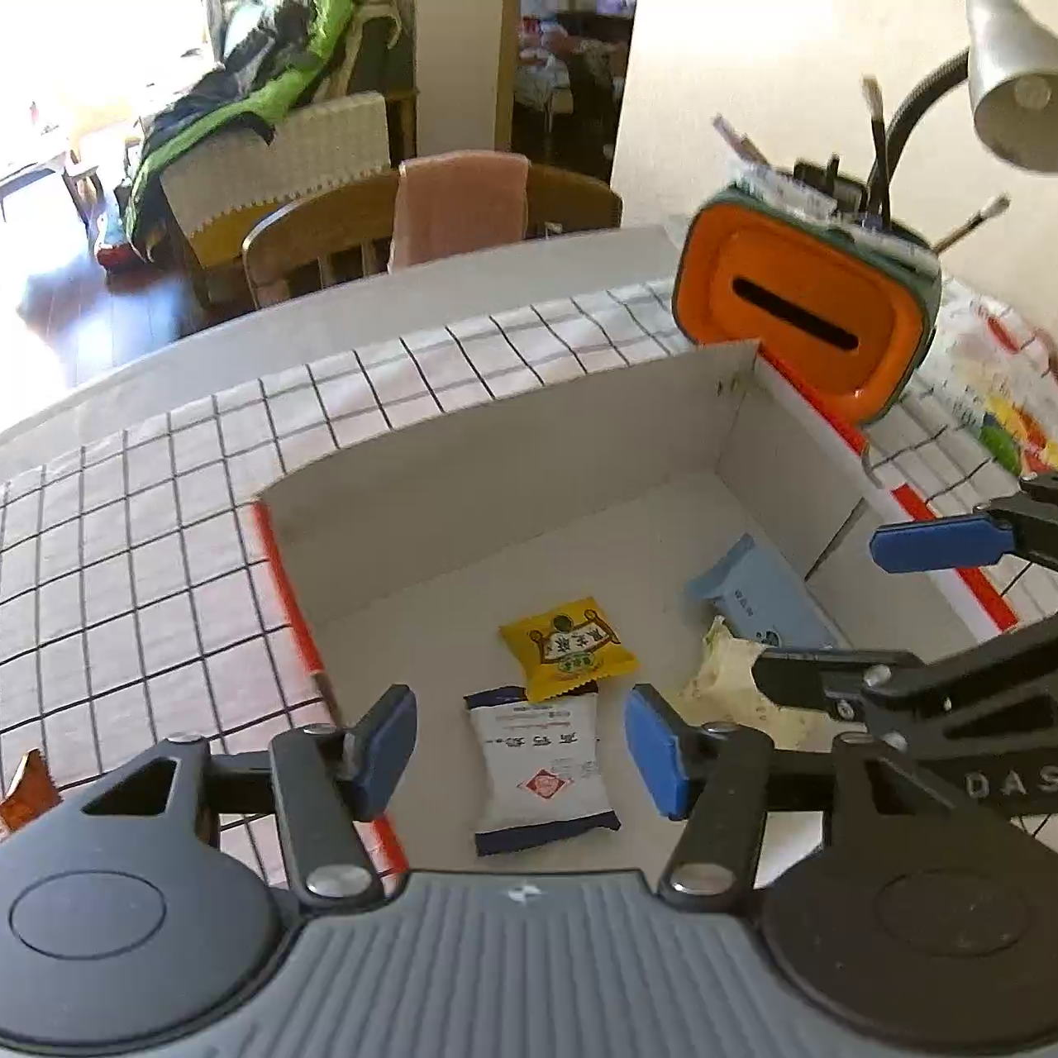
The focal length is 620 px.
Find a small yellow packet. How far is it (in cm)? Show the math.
Position in the image: (567, 647)
Opposite edges: (522, 664), (614, 631)
Apparent size = sqrt((614 - 522)^2 + (664 - 631)^2) = 98 px
Real size ≈ 4.8 cm
Depth = focal length * real size / apparent size = 620 * 4.8 / 98 = 30.4 cm
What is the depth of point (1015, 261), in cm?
50.0
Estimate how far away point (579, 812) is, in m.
0.25
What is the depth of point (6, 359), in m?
1.67
